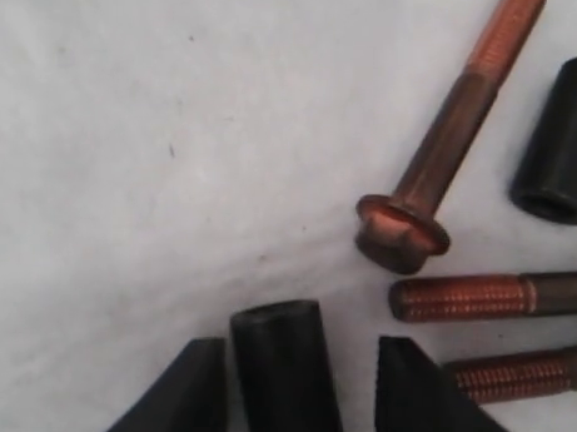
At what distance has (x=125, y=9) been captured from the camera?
0.122 meters

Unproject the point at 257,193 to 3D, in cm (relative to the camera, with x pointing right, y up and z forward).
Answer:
(-0.6, 0.5, 12.5)

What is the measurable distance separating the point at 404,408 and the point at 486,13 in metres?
0.090

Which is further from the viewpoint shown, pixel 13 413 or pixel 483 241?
pixel 483 241

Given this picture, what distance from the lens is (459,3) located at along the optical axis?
0.137 m

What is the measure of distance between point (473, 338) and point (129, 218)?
2.99 inches

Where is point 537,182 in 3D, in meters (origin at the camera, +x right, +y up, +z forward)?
(0.050, 0.007, 0.124)

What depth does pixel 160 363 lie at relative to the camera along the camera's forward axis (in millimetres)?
119

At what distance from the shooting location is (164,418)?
8.6 centimetres

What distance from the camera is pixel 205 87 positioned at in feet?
0.408

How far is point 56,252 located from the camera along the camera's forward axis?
0.117m

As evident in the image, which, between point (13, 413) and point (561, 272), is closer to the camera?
point (13, 413)

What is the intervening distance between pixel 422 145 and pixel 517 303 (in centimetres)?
3.7

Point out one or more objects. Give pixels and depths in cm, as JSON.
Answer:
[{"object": "sleeve", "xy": [291, 403], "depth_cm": 10.9}]

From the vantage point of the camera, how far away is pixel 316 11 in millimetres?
130

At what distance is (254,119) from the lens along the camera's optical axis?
0.413 ft

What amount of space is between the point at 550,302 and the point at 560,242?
1.8cm
